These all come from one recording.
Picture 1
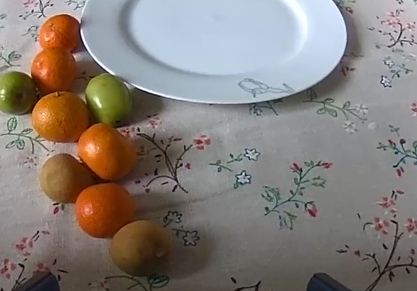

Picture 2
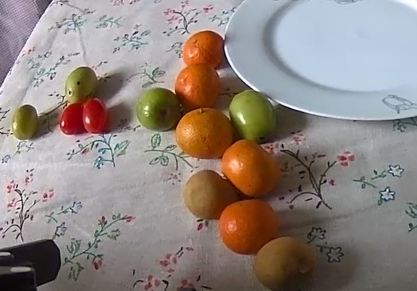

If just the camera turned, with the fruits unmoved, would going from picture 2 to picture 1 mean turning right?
Yes

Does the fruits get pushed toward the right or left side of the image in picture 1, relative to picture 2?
Left

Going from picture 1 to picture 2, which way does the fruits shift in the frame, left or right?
Right

